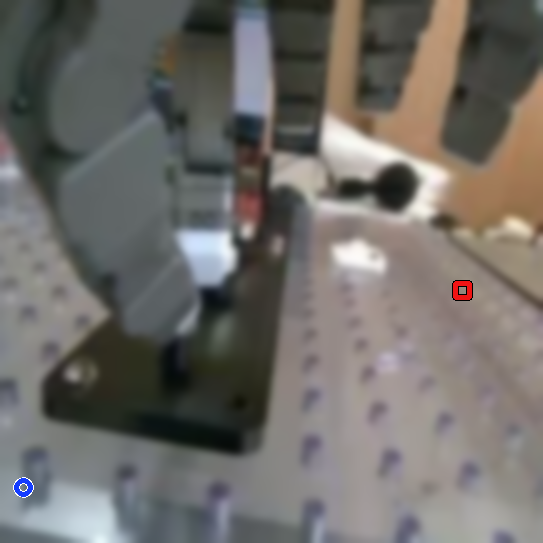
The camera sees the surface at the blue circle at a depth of 10.9 centimeters.
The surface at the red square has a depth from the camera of 30.9 centimeters.
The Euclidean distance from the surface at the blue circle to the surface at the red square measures 28.3 centimeters.
